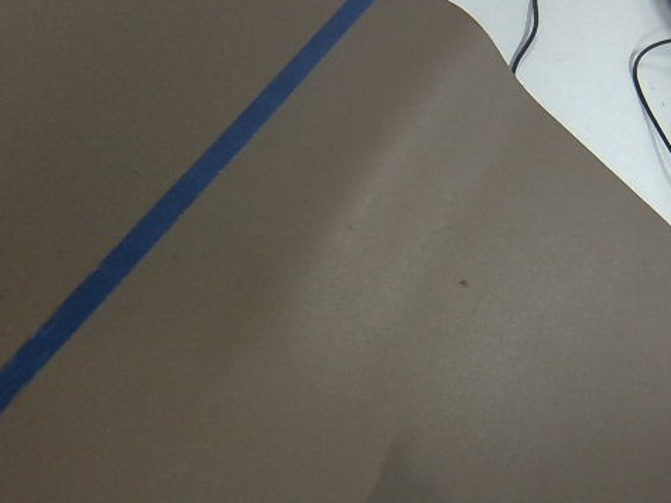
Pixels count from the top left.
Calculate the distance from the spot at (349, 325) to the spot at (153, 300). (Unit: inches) The distance is about 3.1in.
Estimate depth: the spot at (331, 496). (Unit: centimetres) Roughly 25.1cm from the viewpoint.
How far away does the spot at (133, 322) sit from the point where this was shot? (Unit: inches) Around 9.6in.
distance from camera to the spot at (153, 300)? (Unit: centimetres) Approximately 24.7cm.
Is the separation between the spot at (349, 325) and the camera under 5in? No
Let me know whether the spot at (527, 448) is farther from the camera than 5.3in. Yes
